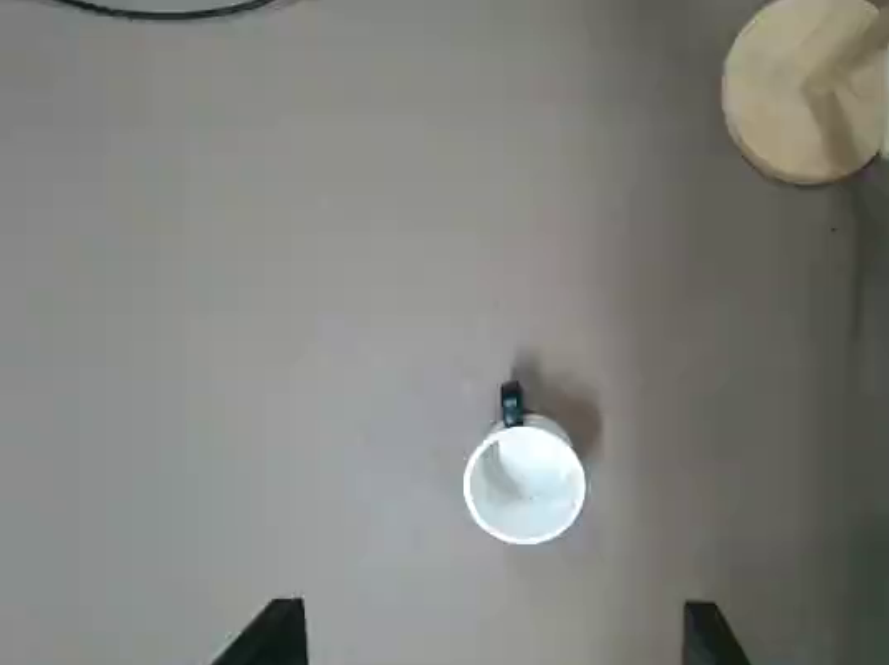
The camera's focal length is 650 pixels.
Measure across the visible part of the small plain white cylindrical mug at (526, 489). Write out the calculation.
Real span ~ 10.2 cm
Edge pixels: (496, 426), (550, 540)
Span in pixels = sqrt((550 - 496)**2 + (540 - 426)**2) = 126 px
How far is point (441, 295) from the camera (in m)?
0.566
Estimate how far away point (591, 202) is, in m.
0.552
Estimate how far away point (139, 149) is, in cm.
54.6
